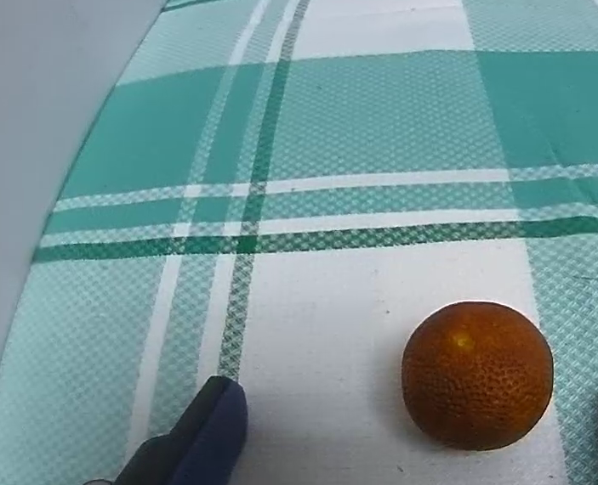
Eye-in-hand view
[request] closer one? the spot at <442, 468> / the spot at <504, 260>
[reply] the spot at <442, 468>
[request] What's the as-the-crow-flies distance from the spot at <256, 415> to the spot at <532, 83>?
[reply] about 0.152 metres
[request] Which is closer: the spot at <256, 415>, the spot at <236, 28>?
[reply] the spot at <256, 415>
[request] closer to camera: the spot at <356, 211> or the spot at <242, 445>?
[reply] the spot at <242, 445>
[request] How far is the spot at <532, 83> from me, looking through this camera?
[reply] about 0.178 metres
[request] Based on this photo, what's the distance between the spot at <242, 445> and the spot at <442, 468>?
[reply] about 0.045 metres
